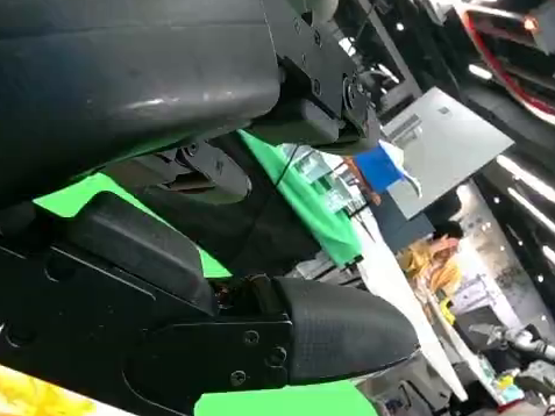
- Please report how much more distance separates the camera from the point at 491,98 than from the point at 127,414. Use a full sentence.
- From the camera, the point at 491,98 is more distant than the point at 127,414 by 5.47 metres.
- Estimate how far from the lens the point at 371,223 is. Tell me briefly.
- The point at 371,223 is at a depth of 1.53 metres.
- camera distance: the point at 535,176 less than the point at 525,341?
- no
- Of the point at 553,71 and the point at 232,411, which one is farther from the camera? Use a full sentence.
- In this photo, of the point at 232,411 and the point at 553,71, the more distant one is the point at 553,71.
